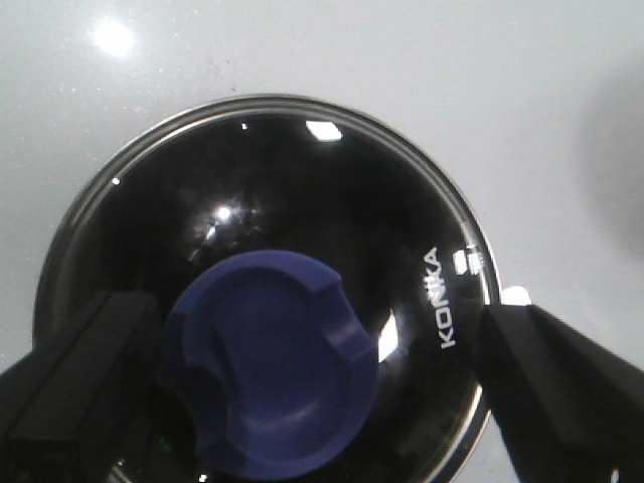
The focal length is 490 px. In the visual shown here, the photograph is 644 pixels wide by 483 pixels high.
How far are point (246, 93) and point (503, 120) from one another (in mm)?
150

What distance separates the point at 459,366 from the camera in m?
0.195

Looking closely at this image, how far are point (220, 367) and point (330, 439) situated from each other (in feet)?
0.117

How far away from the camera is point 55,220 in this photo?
0.263 meters

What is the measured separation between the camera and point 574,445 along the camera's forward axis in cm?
7.0

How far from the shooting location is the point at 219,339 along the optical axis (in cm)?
13.6

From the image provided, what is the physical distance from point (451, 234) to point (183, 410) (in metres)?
0.116

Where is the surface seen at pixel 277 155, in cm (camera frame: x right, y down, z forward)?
(-1.9, -2.6, 20.1)

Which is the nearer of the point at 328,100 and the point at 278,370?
the point at 278,370

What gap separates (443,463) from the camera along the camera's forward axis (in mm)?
190

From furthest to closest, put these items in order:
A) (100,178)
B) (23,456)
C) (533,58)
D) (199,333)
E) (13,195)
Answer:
1. (533,58)
2. (13,195)
3. (100,178)
4. (199,333)
5. (23,456)

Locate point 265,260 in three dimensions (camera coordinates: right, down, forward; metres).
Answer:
(-0.016, 0.011, 0.137)

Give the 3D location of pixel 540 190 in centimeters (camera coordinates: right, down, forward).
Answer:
(12.7, -1.7, 28.9)

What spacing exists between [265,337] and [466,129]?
0.199 metres

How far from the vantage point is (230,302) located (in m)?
0.136

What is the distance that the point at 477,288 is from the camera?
193mm

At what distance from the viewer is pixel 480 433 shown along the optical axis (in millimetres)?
191

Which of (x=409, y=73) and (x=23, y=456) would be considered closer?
(x=23, y=456)

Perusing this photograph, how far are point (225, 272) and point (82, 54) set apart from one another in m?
0.203

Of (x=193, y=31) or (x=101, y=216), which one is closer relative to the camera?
(x=101, y=216)

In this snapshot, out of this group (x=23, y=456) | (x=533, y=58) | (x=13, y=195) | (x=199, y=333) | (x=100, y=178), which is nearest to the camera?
(x=23, y=456)

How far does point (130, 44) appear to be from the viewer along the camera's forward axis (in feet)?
0.905

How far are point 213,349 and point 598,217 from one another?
24.8cm
